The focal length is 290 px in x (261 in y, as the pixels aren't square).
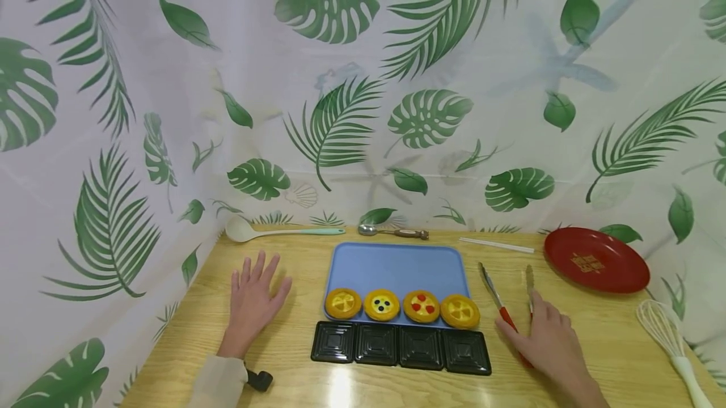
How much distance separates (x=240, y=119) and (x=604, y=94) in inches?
24.83

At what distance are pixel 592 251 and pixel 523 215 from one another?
0.608 feet

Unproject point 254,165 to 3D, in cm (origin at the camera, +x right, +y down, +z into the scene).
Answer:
(-22.4, -9.4, 66.7)

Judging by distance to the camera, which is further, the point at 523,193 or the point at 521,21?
the point at 523,193

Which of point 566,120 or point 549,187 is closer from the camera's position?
point 566,120

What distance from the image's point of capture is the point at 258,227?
0.82 meters

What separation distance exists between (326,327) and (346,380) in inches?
4.10

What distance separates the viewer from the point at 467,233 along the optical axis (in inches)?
30.15

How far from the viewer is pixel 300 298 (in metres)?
0.65

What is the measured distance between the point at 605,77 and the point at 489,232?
43.1 cm

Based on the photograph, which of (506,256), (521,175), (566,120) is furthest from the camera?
(506,256)

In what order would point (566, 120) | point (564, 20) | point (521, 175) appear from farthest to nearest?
point (521, 175), point (566, 120), point (564, 20)

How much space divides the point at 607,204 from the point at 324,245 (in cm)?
66.7

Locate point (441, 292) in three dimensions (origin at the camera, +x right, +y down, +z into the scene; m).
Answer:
(0.186, 0.208, 0.620)

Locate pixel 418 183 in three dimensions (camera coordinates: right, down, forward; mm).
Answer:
(147, -50, 660)

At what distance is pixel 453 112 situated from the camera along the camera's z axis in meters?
0.53

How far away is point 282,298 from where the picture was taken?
1.899ft

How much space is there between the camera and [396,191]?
0.69 metres

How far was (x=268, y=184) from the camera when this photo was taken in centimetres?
70.9

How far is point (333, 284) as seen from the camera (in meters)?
0.65

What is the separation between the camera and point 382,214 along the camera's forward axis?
756 mm

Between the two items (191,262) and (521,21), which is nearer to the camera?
(521,21)

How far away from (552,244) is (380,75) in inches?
23.55
